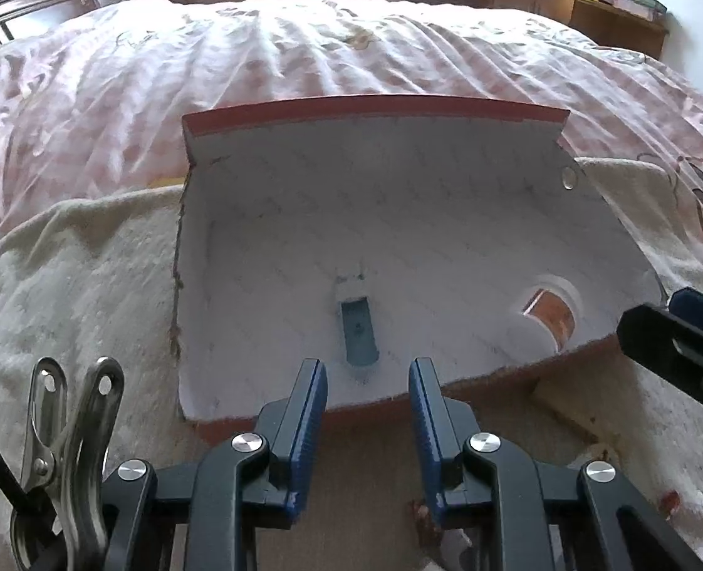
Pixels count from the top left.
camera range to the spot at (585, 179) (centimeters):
24.8
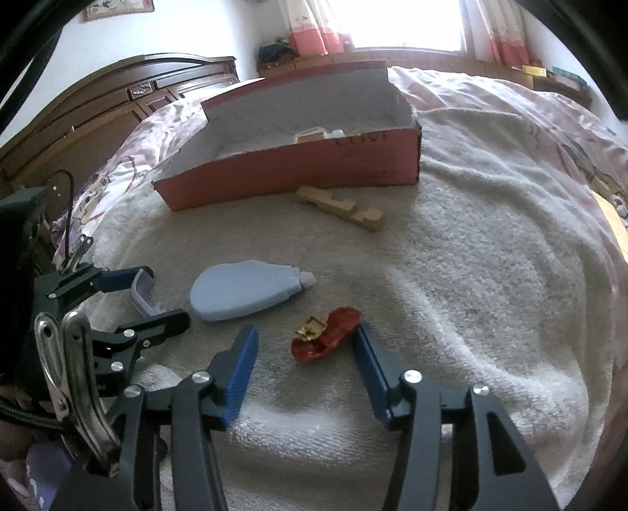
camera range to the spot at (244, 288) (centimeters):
14.3
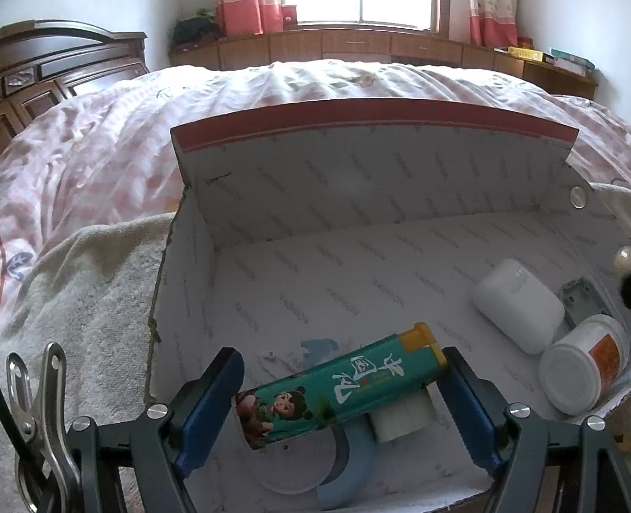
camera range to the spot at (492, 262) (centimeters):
17.2
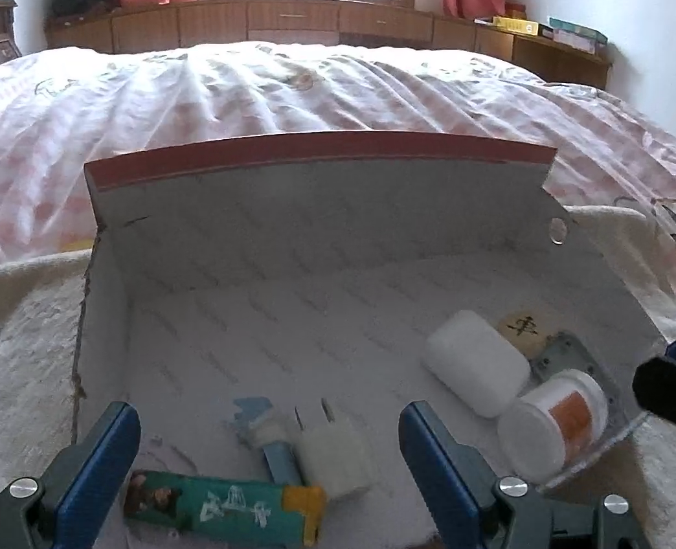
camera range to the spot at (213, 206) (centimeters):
18.8
